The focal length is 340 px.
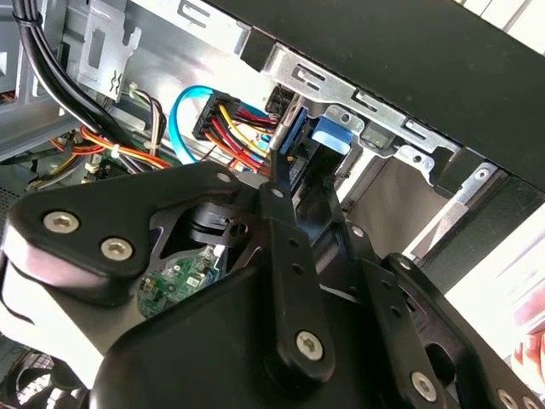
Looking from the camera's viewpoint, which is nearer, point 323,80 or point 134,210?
point 134,210

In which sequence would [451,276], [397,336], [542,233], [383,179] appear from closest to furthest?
[397,336] → [451,276] → [383,179] → [542,233]

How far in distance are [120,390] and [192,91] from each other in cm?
15.3

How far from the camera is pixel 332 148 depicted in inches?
5.92

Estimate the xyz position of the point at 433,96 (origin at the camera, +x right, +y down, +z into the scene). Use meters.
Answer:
(0.057, -0.037, 0.118)

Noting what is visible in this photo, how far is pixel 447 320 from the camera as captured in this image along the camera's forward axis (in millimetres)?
98

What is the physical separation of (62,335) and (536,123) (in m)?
0.153

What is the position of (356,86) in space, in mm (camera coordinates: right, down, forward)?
(31, -43, 123)

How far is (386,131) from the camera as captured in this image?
0.140 metres

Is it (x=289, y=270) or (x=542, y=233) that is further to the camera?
(x=542, y=233)

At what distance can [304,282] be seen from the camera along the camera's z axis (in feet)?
0.263

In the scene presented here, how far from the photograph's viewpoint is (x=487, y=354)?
8.8 centimetres

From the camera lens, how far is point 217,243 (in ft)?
0.366

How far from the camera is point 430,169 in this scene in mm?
145

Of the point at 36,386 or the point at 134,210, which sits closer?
the point at 134,210

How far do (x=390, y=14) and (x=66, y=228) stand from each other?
0.365 feet

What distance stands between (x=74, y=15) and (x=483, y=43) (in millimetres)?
300

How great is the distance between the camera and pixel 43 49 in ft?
0.558

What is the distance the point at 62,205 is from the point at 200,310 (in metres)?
0.037

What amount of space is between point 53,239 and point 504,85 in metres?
0.139

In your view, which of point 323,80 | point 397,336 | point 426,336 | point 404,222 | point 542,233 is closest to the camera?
point 397,336

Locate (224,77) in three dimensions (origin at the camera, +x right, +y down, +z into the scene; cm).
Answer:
(-4.1, -10.9, 29.3)

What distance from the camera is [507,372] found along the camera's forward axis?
0.086 m
